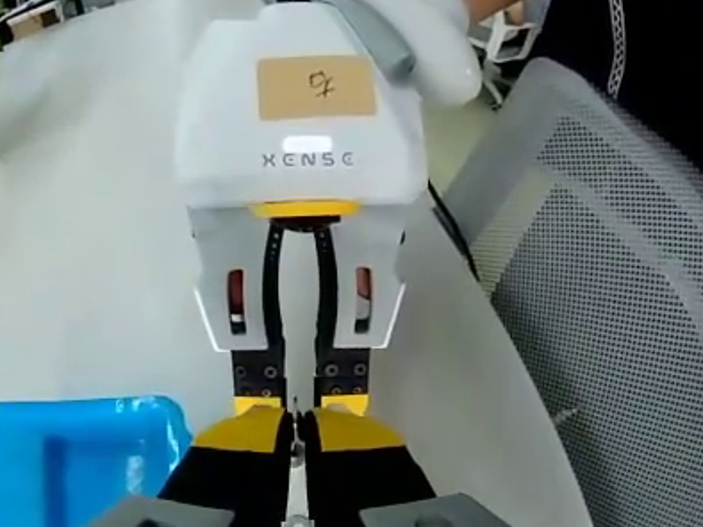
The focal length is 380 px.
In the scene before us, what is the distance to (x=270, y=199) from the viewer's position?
3.09 inches

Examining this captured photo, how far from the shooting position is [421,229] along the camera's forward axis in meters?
0.31

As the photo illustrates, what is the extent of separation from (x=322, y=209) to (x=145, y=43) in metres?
0.81

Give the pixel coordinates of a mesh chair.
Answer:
(627, 347)

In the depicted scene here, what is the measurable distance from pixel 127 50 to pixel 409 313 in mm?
753

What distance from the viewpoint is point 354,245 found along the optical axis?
147 mm

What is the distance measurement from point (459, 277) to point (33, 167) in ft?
1.60

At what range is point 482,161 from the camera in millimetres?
290

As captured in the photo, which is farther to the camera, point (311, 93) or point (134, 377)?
point (134, 377)

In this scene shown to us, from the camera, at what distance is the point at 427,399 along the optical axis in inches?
8.61

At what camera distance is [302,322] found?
0.806 ft

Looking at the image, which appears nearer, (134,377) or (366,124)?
(366,124)

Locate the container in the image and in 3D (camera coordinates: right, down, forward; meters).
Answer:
(65, 481), at (-0.162, 0.136, 0.148)

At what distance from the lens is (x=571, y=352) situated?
24.1cm

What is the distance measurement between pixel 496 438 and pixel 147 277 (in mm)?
267

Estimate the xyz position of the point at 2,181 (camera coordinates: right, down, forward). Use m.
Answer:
(-0.428, -0.097, 0.310)

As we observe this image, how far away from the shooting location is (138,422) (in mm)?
155

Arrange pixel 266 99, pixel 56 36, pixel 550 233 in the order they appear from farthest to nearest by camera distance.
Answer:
pixel 56 36 → pixel 550 233 → pixel 266 99

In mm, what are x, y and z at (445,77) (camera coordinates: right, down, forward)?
(24, -43, 81)
